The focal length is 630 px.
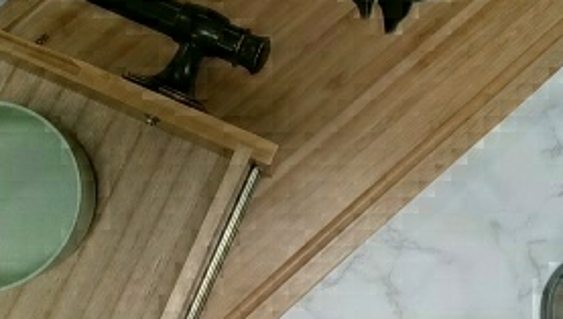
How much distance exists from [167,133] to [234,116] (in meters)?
0.05

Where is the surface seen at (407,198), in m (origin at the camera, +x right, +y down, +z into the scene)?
(0.086, 0.026, 0.435)

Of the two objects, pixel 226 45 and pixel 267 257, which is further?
pixel 267 257

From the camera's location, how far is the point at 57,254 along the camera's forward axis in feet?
1.19

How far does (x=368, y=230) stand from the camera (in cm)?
43.3

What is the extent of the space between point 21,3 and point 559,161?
398mm

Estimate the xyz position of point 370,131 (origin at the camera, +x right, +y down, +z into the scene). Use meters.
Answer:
(0.062, -0.020, 0.439)

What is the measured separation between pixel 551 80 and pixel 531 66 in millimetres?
20

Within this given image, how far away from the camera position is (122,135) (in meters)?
0.41

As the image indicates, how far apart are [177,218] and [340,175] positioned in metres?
0.12

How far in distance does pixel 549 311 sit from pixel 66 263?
31.9cm

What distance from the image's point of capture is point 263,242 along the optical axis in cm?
43.1

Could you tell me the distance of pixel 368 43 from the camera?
444 millimetres

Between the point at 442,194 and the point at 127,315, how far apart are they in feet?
0.75

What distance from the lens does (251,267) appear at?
430mm

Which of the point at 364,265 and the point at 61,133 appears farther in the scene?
the point at 364,265

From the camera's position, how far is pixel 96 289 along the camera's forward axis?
0.41 metres

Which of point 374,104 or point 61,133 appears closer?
point 61,133

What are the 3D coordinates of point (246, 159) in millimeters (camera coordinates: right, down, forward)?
(-18, 0, 333)

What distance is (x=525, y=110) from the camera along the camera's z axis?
0.45 metres

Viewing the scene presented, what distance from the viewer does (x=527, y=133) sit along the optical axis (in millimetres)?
449
